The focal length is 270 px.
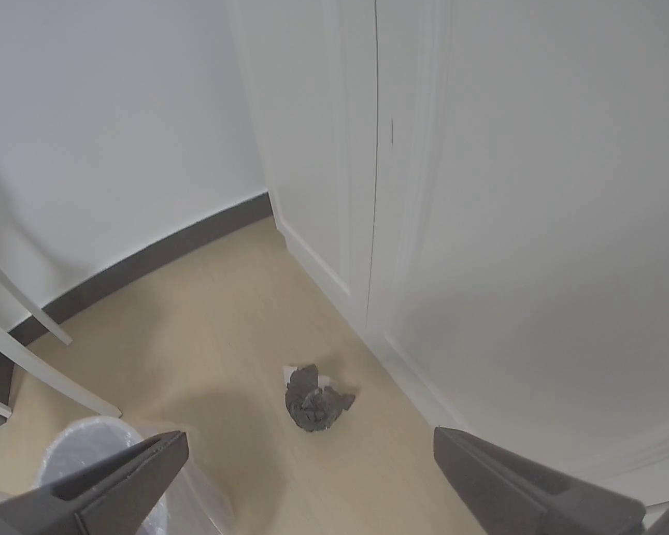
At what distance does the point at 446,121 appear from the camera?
18.5 cm

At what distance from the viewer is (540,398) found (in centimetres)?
19.3

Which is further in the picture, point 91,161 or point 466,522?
point 91,161

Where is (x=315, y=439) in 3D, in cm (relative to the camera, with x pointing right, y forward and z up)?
(-2.9, 42.9, -31.2)

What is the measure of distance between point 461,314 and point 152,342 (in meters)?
0.698

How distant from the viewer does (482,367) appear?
9.97 inches

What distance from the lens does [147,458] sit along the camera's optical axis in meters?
0.053

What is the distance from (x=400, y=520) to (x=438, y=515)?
0.066m

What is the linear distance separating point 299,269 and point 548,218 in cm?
64.4

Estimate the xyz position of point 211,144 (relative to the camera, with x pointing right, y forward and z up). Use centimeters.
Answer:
(-33.9, 68.9, 35.7)

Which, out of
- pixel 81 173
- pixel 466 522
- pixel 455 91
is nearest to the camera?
pixel 455 91

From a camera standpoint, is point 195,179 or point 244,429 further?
point 195,179

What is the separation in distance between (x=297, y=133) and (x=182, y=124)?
44.2cm

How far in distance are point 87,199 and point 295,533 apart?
91.0cm

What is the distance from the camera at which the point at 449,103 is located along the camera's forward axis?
0.176m

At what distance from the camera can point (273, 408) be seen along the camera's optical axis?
47.1cm

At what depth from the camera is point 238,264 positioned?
776 millimetres

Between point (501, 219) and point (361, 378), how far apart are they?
0.429 metres

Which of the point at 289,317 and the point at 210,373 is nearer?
the point at 210,373

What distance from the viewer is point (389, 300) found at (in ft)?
1.222

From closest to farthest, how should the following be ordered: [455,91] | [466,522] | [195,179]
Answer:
[455,91], [466,522], [195,179]

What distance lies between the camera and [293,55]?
0.983 ft

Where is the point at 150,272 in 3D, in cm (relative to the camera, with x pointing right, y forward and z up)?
(-61.1, 77.3, -0.4)
